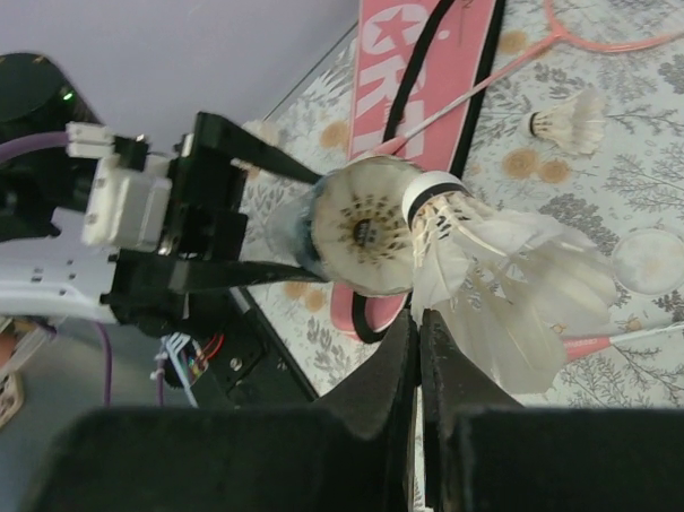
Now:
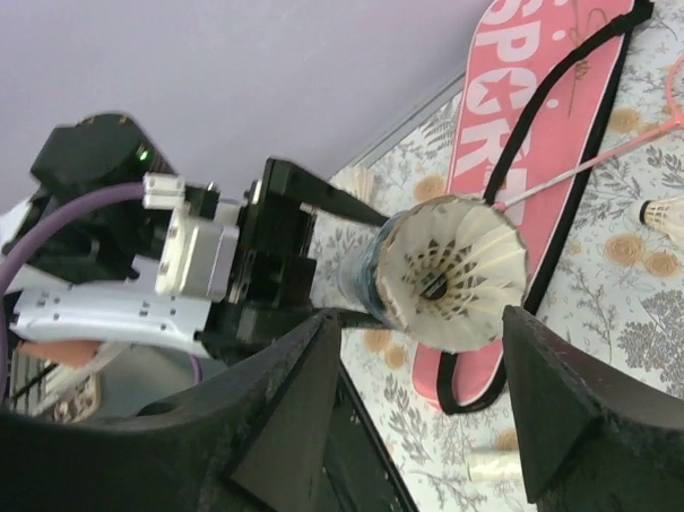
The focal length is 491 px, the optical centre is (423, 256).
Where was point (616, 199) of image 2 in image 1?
[509, 117]
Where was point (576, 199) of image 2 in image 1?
[471, 122]
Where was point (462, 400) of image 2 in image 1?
[377, 327]
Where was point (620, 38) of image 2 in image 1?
out of view
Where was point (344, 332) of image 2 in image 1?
[263, 287]
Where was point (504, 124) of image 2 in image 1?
[400, 61]
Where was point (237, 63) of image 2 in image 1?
[113, 23]
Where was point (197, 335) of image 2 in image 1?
[103, 298]
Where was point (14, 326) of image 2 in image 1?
out of view
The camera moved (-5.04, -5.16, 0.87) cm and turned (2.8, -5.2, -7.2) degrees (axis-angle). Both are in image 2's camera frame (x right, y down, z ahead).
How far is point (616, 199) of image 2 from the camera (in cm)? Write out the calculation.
Same point in image 1: (509, 117)
Lens distortion: small
Without the rotation = (509, 117) rotated by (-2.8, 5.2, 7.2) degrees = (570, 155)
Disparity in x = 570 − 616 = -46 px
Pixels from centre = 570 − 423 = 147 px
Depth = (focal length × move right − pixels from centre × move ahead) ÷ disparity = (491 × (-5.04) − 147 × 0.87) ÷ (-46) = (-2474.64 − 127.89) ÷ (-46) = -2602.53 ÷ (-46) = 56.6 cm
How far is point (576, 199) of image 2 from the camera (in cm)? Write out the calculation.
Same point in image 1: (471, 122)
Lens distortion: small
Without the rotation = (471, 122) rotated by (-2.8, 5.2, 7.2) degrees = (531, 156)
Disparity in x = 531 − 576 = -45 px
Pixels from centre = 531 − 423 = 108 px
Depth = (focal length × move right − pixels from centre × move ahead) ÷ disparity = (491 × (-5.04) − 108 × 0.87) ÷ (-45) = (-2474.64 − 93.96) ÷ (-45) = -2568.6 ÷ (-45) = 57.1 cm
